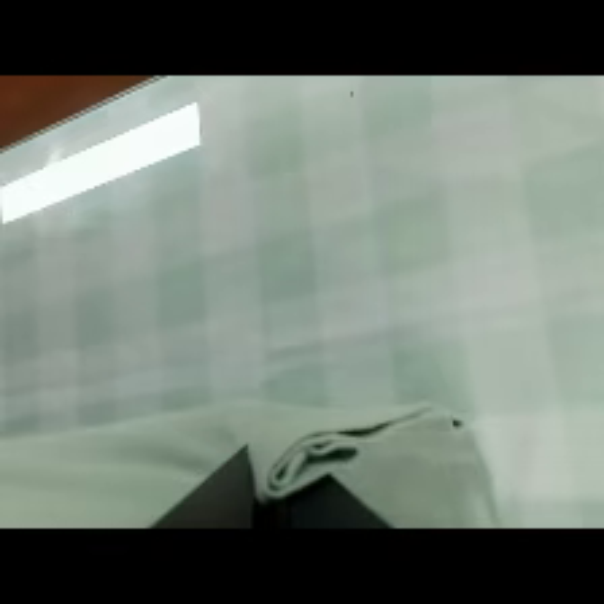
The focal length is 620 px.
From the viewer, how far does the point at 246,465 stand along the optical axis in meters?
0.170

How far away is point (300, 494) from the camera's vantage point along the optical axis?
15.0 cm

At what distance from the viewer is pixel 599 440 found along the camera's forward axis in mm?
290

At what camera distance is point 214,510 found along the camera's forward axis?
0.138 meters

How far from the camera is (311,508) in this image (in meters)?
0.142

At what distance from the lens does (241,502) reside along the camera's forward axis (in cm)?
14.5
